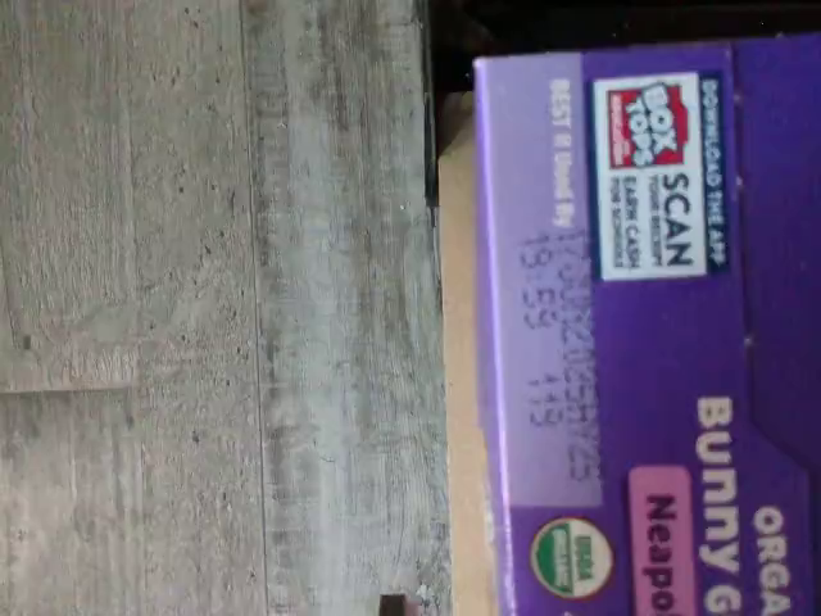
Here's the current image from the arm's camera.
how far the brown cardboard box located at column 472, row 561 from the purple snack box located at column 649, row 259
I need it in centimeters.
22.9
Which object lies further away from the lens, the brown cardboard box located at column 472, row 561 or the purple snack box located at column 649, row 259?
brown cardboard box
